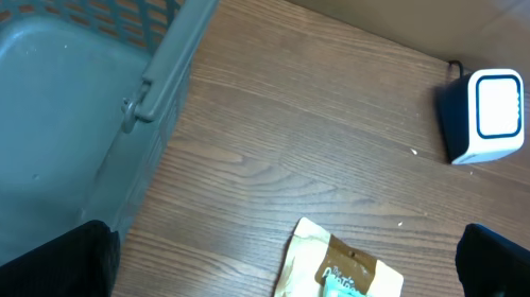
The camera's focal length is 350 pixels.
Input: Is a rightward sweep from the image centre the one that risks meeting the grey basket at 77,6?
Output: no
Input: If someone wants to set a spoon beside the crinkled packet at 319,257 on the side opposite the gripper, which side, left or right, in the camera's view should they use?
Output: right
